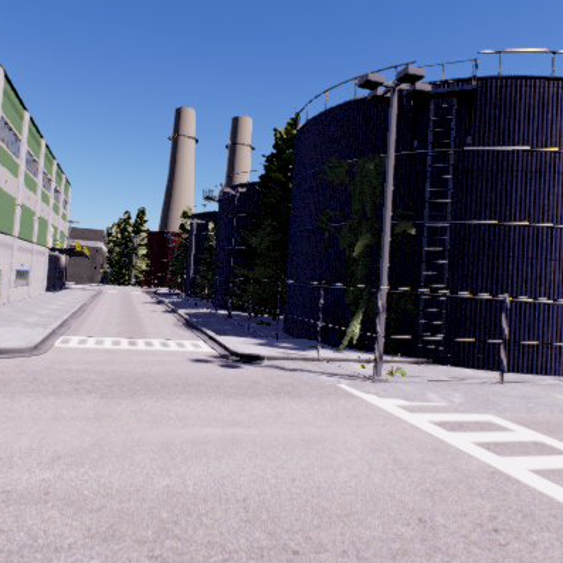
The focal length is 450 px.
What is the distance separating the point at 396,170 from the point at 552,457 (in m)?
14.0

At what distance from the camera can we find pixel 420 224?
20.5m

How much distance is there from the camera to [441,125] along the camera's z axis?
2023 cm

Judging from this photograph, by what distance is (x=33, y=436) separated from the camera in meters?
7.98

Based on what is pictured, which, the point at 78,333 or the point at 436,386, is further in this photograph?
the point at 78,333

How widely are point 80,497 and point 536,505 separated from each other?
22.2 feet

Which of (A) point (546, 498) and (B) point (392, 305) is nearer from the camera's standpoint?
(A) point (546, 498)

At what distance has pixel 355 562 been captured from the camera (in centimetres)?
544

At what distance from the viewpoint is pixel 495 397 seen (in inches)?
576

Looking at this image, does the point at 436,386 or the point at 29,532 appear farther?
the point at 436,386

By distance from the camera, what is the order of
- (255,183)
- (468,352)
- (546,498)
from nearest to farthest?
(546,498) → (468,352) → (255,183)

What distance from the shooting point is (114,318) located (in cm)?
2908

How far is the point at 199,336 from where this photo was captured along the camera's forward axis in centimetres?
2312

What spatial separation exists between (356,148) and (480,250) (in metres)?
7.31

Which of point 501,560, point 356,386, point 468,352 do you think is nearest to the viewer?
point 501,560

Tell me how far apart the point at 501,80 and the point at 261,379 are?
16.0 metres

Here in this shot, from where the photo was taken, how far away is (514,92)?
1970 cm

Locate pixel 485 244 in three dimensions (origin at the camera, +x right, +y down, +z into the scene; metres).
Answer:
(8.31, -1.58, 19.79)

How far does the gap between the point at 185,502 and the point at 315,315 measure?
17827 mm

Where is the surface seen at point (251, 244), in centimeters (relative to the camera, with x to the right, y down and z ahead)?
(-261, -309, 3702)

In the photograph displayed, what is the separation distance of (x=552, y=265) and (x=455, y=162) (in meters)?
5.68

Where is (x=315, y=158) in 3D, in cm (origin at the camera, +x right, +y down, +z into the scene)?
(172, -673, 2462)

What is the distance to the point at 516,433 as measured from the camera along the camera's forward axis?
11423 millimetres
